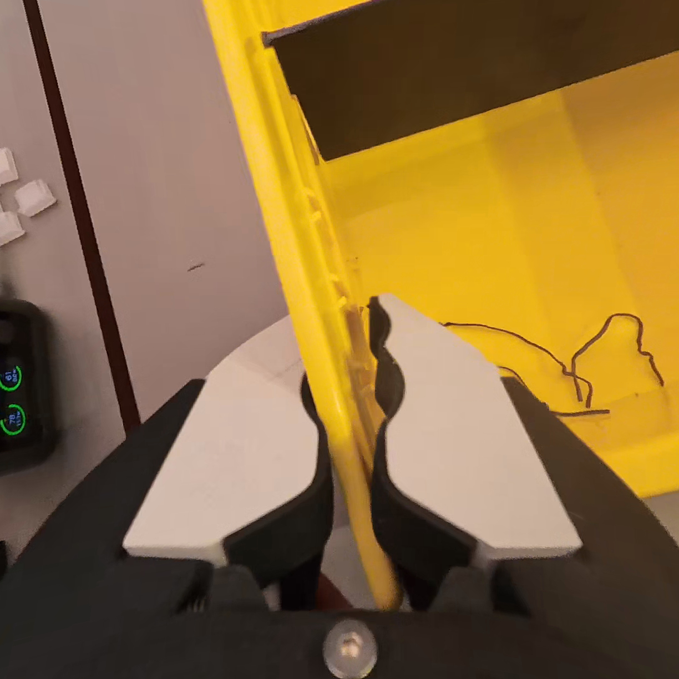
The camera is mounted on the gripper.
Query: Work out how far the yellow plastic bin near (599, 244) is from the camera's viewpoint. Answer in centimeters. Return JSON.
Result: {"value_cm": 17.8}
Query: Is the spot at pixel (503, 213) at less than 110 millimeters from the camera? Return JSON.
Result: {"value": false}
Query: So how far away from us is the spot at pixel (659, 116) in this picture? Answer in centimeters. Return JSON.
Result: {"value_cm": 17.7}
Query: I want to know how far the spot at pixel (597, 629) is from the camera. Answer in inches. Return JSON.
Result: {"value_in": 2.1}
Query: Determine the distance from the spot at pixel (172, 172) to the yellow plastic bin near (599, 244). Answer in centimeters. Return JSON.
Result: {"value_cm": 18.6}
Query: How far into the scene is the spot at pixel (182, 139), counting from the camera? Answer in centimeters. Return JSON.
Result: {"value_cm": 20.4}
